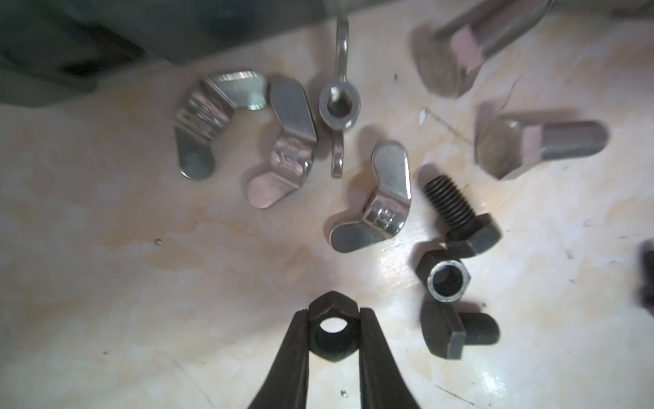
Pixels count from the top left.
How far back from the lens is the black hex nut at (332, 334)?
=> 3.6 inches
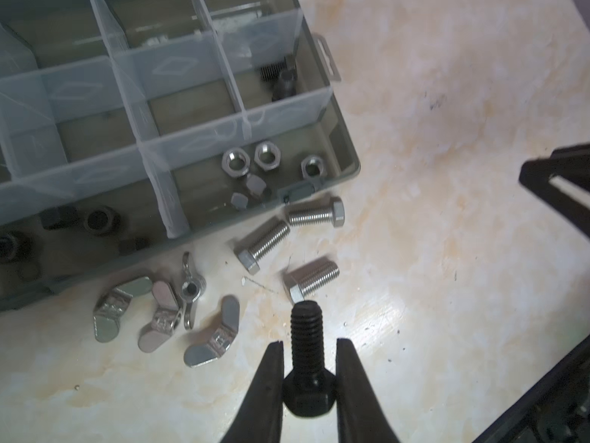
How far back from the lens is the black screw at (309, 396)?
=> 3.2 inches
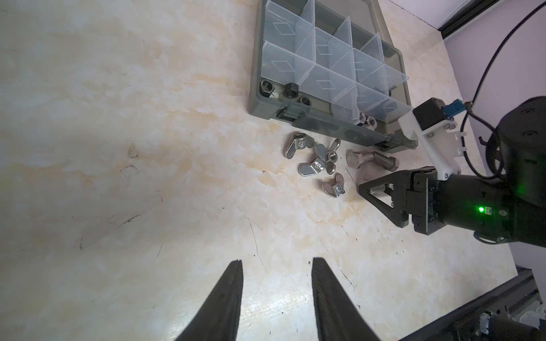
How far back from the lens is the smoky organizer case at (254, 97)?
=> 8.6 inches
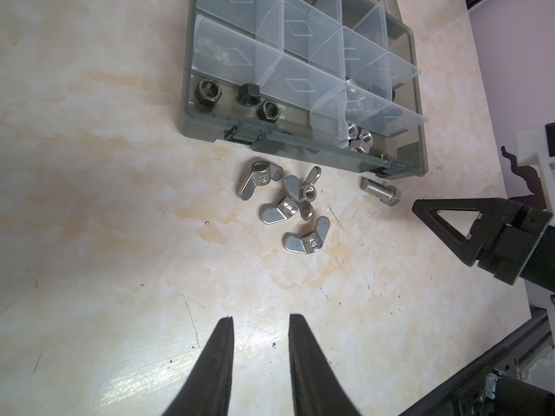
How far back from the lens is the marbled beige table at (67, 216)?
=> 5.9 inches
